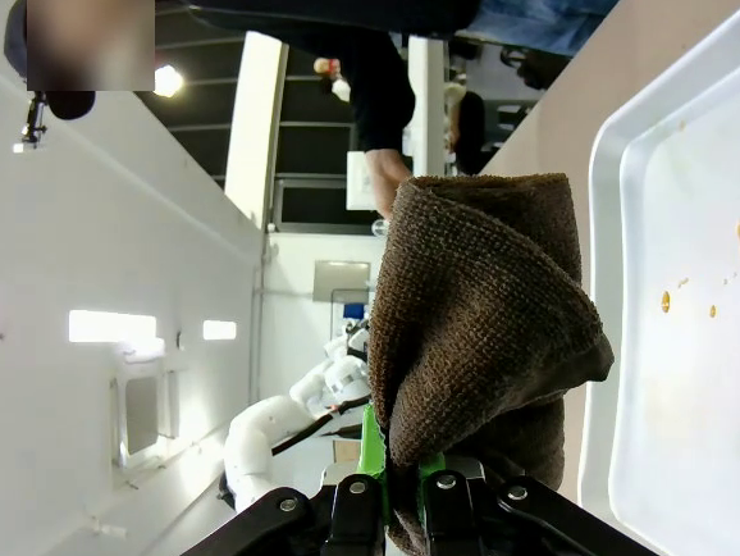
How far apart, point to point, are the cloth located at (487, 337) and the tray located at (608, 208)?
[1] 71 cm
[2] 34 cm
[2]
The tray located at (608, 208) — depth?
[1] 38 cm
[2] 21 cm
[1]
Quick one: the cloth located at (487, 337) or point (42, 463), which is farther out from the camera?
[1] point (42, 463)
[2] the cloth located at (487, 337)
[1]
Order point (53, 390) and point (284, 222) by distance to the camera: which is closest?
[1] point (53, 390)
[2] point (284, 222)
[1]
